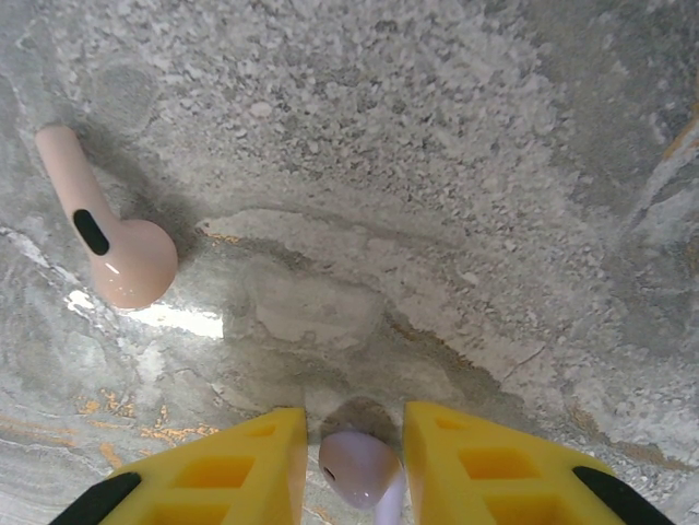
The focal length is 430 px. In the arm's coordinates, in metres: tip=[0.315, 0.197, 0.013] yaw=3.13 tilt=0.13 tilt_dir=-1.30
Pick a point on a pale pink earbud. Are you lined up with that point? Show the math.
Pale pink earbud: pixel (115, 235)
Where the gripper would land: (355, 424)
Gap right in the image ≈ -0.038 m
Gap up in the image ≈ 0.047 m
Image right, in the arm's axes = (cos(yaw), sin(yaw)) = (cos(3.13), sin(3.13)) = (-1.000, 0.012)
Image up, in the arm's axes = (-sin(yaw), cos(yaw)) = (-0.012, -1.000)
Move = gap right * image right + gap up * image up = -0.038 * (-1.000, 0.012) + 0.047 * (-0.012, -1.000) = (0.037, -0.047) m
Target = tip + move = (0.315, 0.197) + (0.037, -0.047) = (0.352, 0.150) m
Distance to move = sqrt(0.037^2 + (-0.047)^2) = 0.060 m
Lined up (within 0.02 m)? 0.060 >= 0.02, so no
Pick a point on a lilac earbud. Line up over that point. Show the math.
Lilac earbud: pixel (358, 467)
Where the gripper would land: (355, 424)
Gap right in the image ≈ 0.000 m
Gap up in the image ≈ -0.005 m
Image right, in the arm's axes = (cos(yaw), sin(yaw)) = (cos(3.13), sin(3.13)) = (-1.000, 0.012)
Image up, in the arm's axes = (-sin(yaw), cos(yaw)) = (-0.012, -1.000)
Move = gap right * image right + gap up * image up = 0.000 * (-1.000, 0.012) + (-0.005) * (-0.012, -1.000) = (0.000, 0.005) m
Target = tip + move = (0.315, 0.197) + (0.000, 0.005) = (0.315, 0.202) m
Distance to move = sqrt(0.000^2 + 0.005^2) = 0.005 m
Lined up already (within 0.02 m)? 0.005 < 0.02, so yes
